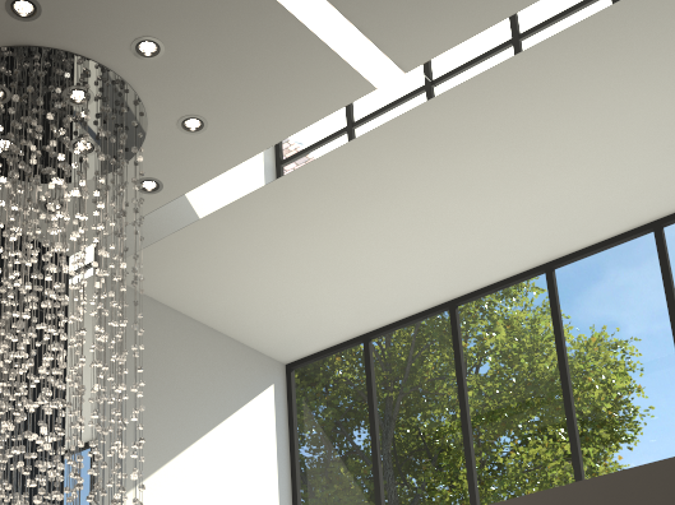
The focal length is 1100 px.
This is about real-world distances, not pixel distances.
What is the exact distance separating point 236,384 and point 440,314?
6.01ft

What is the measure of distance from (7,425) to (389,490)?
4110 mm

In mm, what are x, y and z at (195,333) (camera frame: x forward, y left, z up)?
(9244, 1186, -674)

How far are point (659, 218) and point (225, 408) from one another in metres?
3.70

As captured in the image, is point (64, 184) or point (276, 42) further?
point (276, 42)

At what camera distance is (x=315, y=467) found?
950 centimetres

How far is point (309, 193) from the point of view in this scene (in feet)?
25.8

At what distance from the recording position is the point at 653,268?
329 inches

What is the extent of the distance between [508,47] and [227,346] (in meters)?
3.89

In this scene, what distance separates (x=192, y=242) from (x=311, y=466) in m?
2.45

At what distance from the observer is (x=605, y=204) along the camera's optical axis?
8267 millimetres

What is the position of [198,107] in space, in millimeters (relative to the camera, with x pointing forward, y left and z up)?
(7004, 856, 862)

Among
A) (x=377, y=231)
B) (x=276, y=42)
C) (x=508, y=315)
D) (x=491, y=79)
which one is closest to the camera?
(x=276, y=42)

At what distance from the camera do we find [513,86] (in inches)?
279

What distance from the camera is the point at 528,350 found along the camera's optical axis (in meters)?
8.71

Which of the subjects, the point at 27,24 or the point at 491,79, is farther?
the point at 491,79

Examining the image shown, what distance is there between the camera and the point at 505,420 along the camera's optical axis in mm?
8569

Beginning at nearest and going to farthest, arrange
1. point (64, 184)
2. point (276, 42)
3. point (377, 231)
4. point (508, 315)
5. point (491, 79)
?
1. point (64, 184)
2. point (276, 42)
3. point (491, 79)
4. point (377, 231)
5. point (508, 315)

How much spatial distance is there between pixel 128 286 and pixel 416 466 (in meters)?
2.74

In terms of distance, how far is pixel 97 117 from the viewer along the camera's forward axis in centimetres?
700

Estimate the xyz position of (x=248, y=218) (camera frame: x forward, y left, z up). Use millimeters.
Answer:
(8073, 643, 229)

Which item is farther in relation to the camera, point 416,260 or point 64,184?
point 416,260

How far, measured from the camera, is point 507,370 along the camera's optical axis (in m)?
8.75
